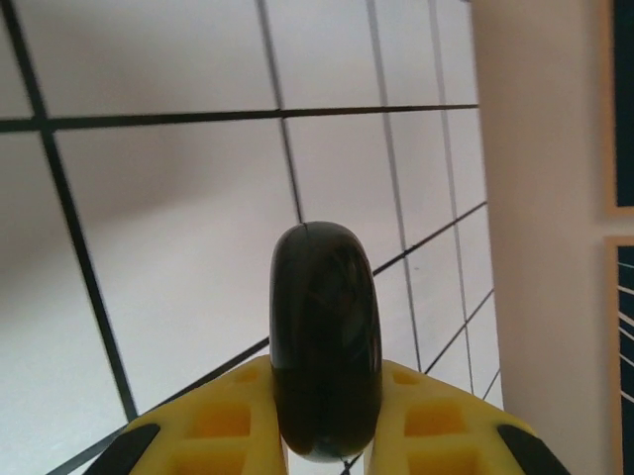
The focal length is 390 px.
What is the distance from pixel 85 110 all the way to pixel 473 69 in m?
0.38

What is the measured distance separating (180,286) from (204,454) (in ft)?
0.31

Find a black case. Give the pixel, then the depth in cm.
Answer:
(327,337), 6.4 cm

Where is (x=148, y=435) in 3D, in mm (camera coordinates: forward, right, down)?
(60, -26, 31)

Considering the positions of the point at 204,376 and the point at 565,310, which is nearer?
the point at 204,376

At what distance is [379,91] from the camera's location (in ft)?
0.83

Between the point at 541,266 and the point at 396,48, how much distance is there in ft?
1.08

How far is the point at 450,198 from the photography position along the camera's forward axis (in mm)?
342

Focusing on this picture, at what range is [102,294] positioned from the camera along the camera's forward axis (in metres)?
0.12

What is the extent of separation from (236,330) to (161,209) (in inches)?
2.33

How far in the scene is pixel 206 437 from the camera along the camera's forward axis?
0.07 metres

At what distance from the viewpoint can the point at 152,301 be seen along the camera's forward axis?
13.7cm

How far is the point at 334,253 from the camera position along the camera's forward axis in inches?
2.77

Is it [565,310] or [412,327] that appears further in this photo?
[565,310]

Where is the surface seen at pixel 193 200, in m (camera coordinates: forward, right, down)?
(0.150, -0.047, -0.015)

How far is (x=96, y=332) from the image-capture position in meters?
0.12

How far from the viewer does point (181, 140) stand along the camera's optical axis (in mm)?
146

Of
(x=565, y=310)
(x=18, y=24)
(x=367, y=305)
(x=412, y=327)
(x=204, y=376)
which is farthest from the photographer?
(x=565, y=310)
